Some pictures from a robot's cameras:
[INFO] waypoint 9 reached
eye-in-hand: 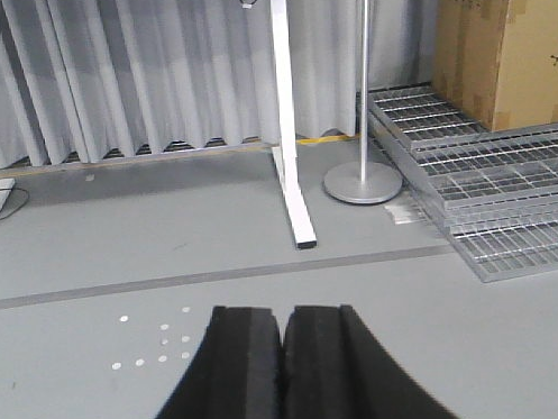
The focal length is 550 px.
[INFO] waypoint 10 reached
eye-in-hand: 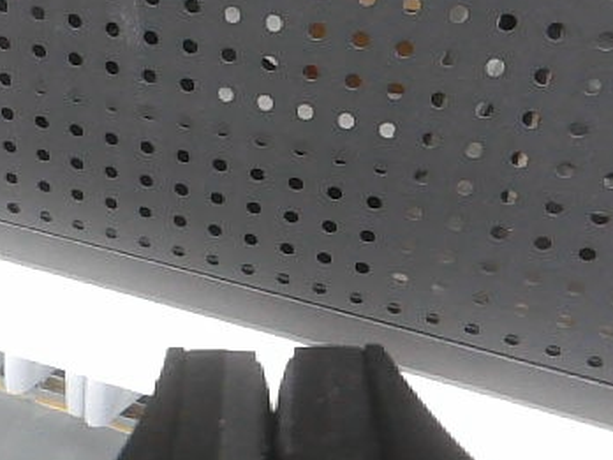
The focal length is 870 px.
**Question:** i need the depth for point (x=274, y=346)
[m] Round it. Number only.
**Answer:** 0.4

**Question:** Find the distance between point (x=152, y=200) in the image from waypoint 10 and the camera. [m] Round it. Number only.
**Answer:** 0.4

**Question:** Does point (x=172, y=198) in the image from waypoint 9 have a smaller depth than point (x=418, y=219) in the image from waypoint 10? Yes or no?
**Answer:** No.

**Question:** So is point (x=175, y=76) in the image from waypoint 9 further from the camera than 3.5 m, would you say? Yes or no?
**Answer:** No.

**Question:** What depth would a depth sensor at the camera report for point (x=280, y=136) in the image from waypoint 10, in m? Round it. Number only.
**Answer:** 0.3

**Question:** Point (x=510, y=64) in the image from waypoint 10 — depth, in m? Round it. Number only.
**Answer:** 0.3

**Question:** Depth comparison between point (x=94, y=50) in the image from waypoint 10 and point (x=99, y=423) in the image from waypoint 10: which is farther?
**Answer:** point (x=99, y=423) in the image from waypoint 10

